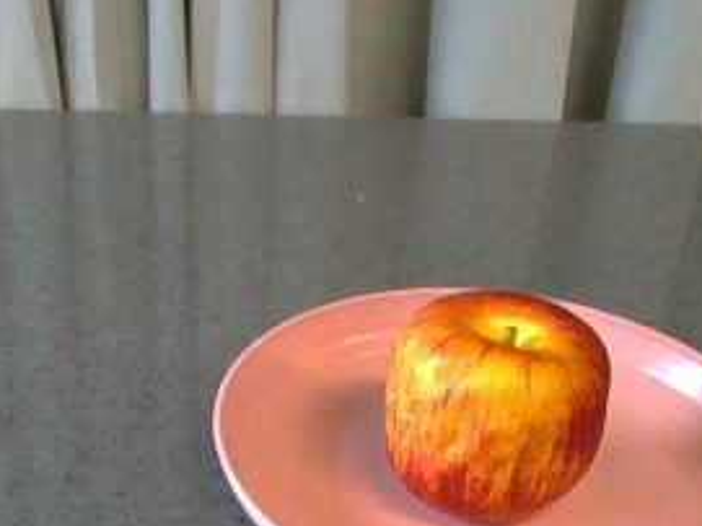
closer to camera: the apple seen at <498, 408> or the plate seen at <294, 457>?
apple
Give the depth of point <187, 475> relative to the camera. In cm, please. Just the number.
35.3
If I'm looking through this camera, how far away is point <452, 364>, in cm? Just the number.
30.9
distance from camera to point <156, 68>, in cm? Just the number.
72.5
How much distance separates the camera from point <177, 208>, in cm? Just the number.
58.5
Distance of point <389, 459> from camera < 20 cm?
nope
